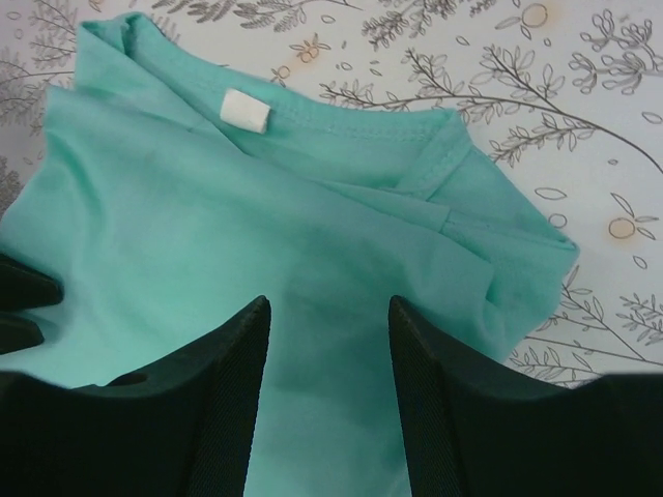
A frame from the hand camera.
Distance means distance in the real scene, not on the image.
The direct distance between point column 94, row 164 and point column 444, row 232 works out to 16.5 centimetres.
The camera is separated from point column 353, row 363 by 16.3 centimetres.
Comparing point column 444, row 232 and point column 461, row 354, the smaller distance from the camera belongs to point column 461, row 354.
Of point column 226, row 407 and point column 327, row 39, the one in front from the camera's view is point column 226, row 407.
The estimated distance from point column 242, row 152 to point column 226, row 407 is 12.0 centimetres.
